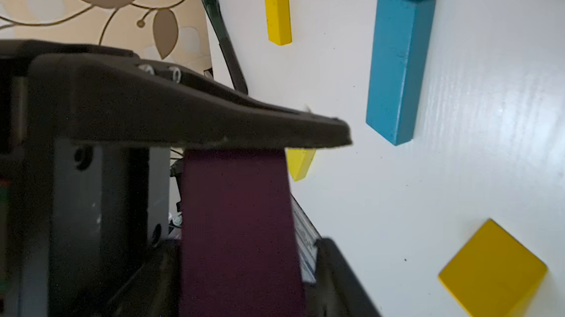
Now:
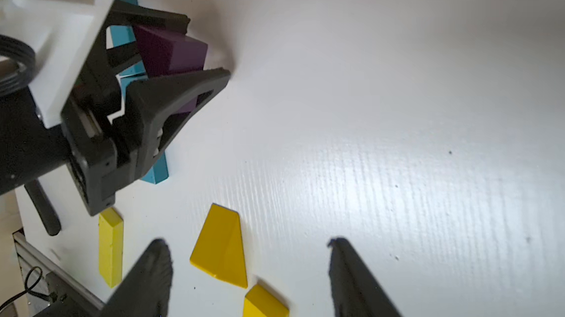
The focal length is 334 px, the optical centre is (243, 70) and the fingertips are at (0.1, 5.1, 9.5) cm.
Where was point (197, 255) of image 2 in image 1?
[451, 277]
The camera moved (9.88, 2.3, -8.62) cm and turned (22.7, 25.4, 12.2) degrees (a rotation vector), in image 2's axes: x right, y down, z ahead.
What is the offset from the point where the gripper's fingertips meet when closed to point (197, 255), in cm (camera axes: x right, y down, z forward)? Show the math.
Match in image 1: (451, 277)
Lens distortion: small
With the camera's turn undone = (451, 277) rotated by (-22.7, -25.4, -12.2) degrees = (372, 401)
Disparity in x = 372 - 197 = 175 px
Pixels from centre = 372 - 243 = 129 px
Depth = (focal length · move right - pixels from centre · move ahead) / disparity = (334 · 9.88 - 129 · (-8.62)) / 175 = (3299.92 - (-1111.98)) / 175 = 4411.9 / 175 = 25.2 cm
Right of the camera ≈ -3.4 cm
Down from the camera ≈ 13.1 cm
From the fingertips = (right, down, depth) - fingertips = (-3.4, 13.1, 25.2) - (0.1, 5.1, 9.5) = (-3.5, 8.0, 15.7) cm
Would closing now pinch that exact spot? no
